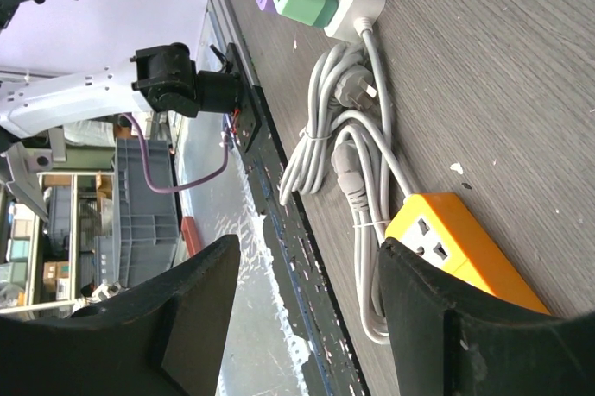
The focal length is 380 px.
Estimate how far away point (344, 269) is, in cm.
36.2
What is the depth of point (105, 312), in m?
0.07
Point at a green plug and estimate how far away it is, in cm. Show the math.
Pixel: (306, 5)
Edges: (275, 8), (336, 8)
Apparent span = 336 - 275 = 61 px
Physical span ≈ 4.9 cm
Depth = focal length * physical span / apparent span = 380 * 4.9 / 61 = 30.5 cm
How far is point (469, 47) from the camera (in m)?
0.23
